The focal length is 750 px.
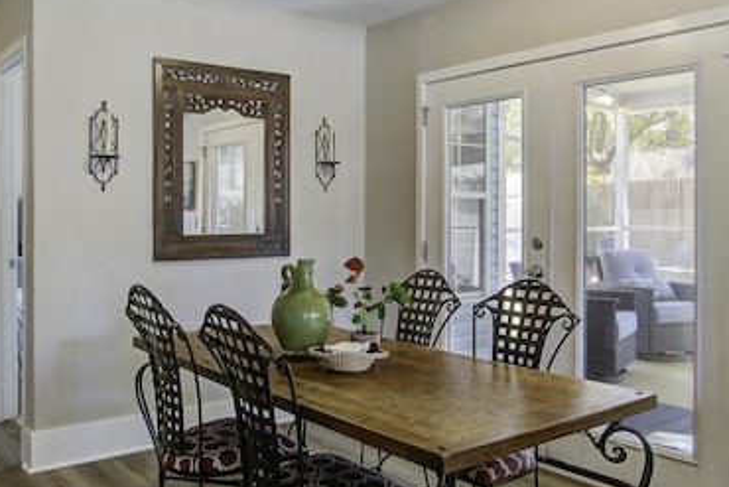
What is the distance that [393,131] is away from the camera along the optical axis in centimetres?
467

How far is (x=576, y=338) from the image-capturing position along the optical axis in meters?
3.62

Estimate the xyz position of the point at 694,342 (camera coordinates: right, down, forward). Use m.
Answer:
(1.38, 0.41, 3.17)

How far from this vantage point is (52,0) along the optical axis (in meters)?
3.61

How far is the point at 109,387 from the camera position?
12.7 feet

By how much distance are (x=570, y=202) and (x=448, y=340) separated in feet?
3.70

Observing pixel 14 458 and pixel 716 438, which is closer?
pixel 716 438

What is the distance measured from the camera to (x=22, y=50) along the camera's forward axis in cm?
373

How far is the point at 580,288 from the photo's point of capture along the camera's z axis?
11.8 feet

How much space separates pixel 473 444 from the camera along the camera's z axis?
1761 mm

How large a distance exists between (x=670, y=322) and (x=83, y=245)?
281 cm

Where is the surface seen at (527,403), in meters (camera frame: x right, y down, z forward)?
(0.46, 0.45, 2.15)

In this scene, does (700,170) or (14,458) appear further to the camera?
(14,458)

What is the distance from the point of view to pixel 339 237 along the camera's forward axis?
4.78 m

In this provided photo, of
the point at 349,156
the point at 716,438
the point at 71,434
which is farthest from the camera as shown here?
the point at 349,156

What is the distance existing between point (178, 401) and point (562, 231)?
2.03 m

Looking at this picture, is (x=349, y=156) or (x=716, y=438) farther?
(x=349, y=156)

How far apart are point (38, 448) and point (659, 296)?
3.00m

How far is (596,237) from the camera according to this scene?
3532mm

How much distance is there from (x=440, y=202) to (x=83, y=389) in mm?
2178

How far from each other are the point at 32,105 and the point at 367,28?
219cm

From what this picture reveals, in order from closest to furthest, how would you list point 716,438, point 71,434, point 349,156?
point 716,438
point 71,434
point 349,156

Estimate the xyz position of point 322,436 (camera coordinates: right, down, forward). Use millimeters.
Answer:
(-236, 1065, 4167)
